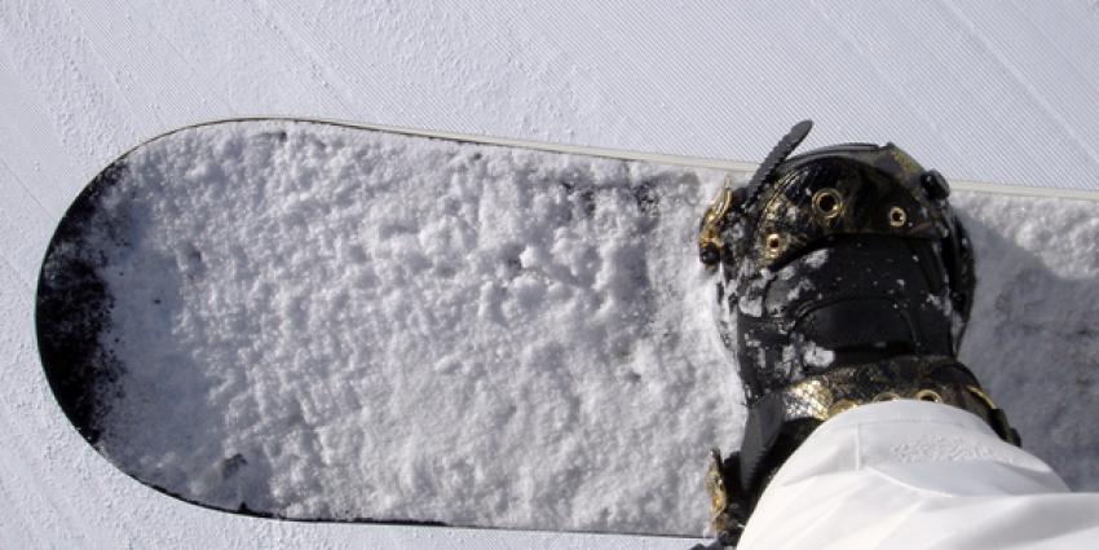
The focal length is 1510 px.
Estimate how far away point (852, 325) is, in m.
0.971
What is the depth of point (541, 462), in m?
1.078
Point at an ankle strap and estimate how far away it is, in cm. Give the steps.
Position in the image: (829, 403)
Opposite edges: (707, 475), (963, 366)
Span in the image = √((963 − 707)² + (475 − 366)²) = 278 px
Physical span ≈ 17.4 cm
Distance from the camera = focal length × physical span ÷ span in the image = 1510 × 17.4 ÷ 278 = 94.5 cm
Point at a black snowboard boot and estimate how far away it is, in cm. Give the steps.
Position in the image: (834, 299)
Opposite edges: (733, 540), (888, 144)
Span in the image = √((888 − 733)² + (540 − 144)²) = 425 px
Physical span ≈ 27.6 cm
Distance from the camera = focal length × physical span ÷ span in the image = 1510 × 27.6 ÷ 425 = 98.1 cm
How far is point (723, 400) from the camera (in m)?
1.073
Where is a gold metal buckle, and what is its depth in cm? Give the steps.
Position in the image: (714, 225)
Opposite edges: (705, 264), (727, 176)
Span in the image = √((727 − 705)² + (264 − 176)²) = 91 px
Physical span ≈ 6.2 cm
Distance from the camera = focal length × physical span ÷ span in the image = 1510 × 6.2 ÷ 91 = 102.9 cm
